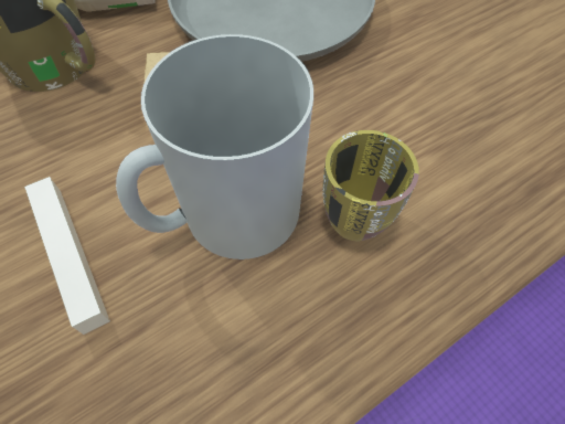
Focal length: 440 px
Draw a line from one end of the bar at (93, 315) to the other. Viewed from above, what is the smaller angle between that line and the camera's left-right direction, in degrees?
60
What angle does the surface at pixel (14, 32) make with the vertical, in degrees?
3
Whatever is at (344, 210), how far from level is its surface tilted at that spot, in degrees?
88
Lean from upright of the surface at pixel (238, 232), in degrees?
1
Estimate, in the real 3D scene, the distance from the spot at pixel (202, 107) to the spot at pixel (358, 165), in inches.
4.0
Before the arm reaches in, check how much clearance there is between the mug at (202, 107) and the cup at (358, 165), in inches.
0.4
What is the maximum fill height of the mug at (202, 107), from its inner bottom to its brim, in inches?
3.9
